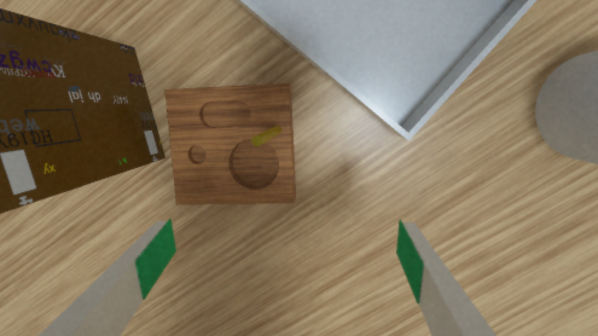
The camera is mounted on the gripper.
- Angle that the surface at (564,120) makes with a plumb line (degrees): 1 degree
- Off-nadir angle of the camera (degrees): 13 degrees
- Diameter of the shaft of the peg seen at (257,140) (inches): 0.2 inches
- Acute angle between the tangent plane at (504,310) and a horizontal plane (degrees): 0 degrees
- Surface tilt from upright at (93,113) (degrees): 0 degrees
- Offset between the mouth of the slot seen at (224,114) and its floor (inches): 0.2 inches
